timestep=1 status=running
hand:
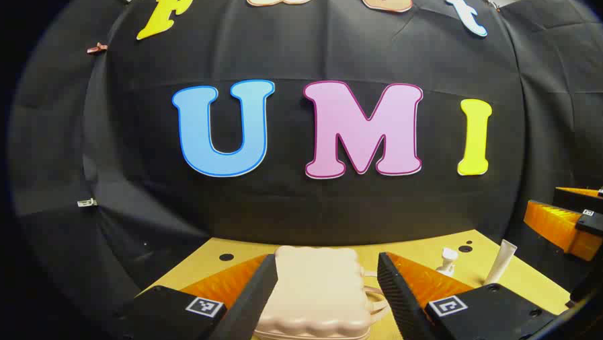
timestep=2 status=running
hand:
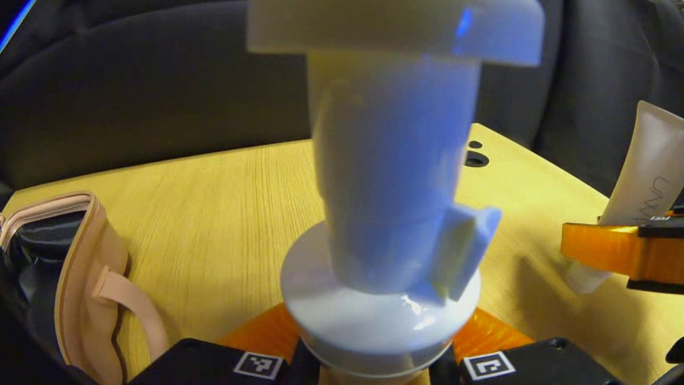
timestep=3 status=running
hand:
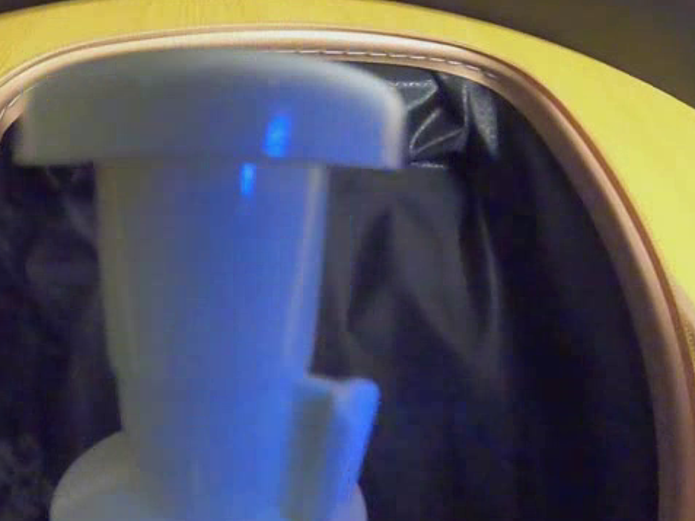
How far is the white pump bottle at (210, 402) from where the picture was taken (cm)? Approximately 5.2 centimeters
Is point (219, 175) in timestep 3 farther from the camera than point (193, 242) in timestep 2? No
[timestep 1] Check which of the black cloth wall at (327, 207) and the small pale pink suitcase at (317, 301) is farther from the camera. The black cloth wall
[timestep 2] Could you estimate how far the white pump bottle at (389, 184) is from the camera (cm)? Approximately 4.8 centimeters
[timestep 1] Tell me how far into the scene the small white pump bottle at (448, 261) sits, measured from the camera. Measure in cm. Approximately 34.8 centimeters
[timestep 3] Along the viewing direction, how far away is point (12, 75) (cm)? Approximately 15.5 centimeters
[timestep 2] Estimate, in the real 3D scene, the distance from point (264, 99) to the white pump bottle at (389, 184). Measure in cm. Approximately 34.2 centimeters
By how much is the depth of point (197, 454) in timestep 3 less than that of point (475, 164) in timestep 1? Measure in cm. 56.9 centimeters
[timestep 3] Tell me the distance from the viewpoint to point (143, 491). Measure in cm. Approximately 5.9 centimeters
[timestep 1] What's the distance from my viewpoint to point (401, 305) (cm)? Approximately 8.2 centimeters
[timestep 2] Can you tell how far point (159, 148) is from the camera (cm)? Approximately 34.0 centimeters
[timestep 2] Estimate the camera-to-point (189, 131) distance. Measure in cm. Approximately 33.5 centimeters
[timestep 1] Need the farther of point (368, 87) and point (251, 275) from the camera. Point (368, 87)
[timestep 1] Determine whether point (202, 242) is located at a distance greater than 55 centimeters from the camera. Yes
